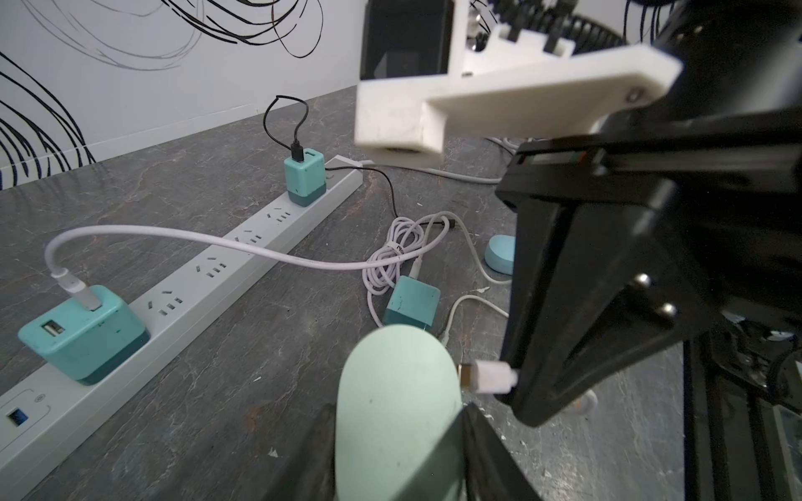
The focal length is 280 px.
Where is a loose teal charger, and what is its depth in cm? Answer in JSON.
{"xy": [410, 304], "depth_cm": 24.3}
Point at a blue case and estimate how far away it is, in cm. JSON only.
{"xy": [498, 260], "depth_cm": 30.9}
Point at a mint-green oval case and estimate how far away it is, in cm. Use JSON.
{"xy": [397, 412], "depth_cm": 8.2}
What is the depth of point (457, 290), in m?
0.30
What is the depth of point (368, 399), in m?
0.08
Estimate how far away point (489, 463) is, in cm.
6.7
